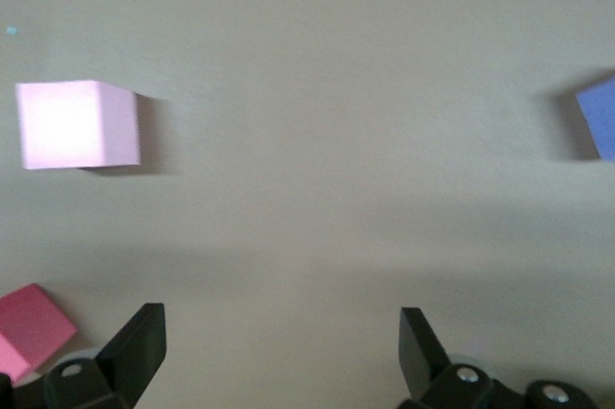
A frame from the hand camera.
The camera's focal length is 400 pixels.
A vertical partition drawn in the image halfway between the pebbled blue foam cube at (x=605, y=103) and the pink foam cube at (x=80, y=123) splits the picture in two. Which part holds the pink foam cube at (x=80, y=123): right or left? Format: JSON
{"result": "left"}
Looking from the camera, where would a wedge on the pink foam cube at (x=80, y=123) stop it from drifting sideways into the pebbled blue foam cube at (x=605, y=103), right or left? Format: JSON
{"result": "right"}
